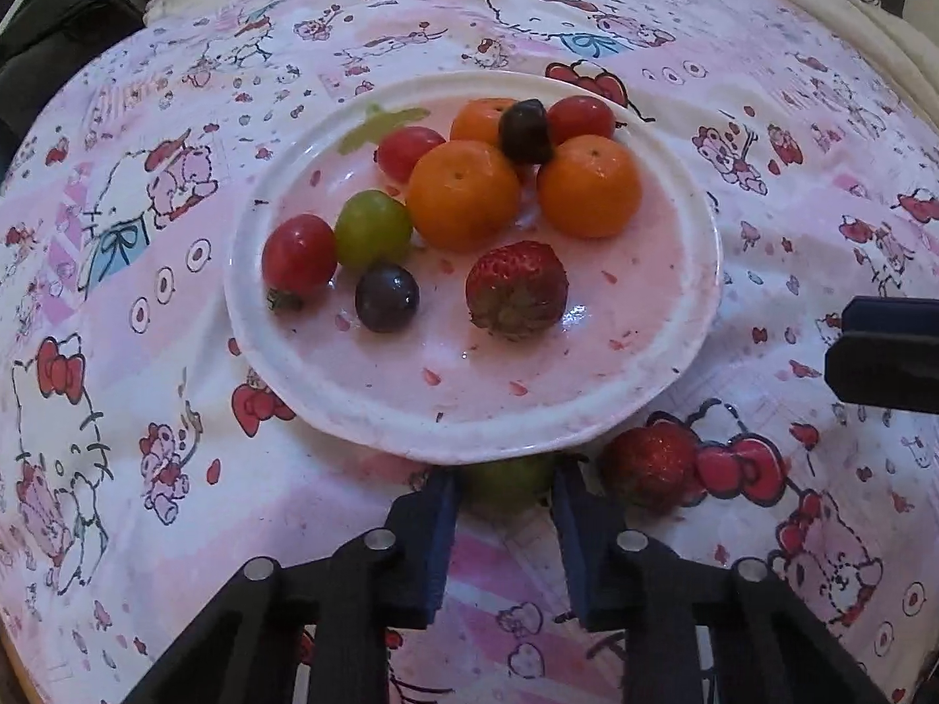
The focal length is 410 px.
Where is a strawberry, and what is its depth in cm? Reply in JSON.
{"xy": [517, 283], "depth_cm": 12.6}
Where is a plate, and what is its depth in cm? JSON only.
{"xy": [440, 391], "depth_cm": 13.3}
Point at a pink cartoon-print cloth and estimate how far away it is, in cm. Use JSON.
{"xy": [829, 203], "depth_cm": 17.5}
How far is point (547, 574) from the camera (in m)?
0.12
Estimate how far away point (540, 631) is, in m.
0.11
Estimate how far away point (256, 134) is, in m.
0.17
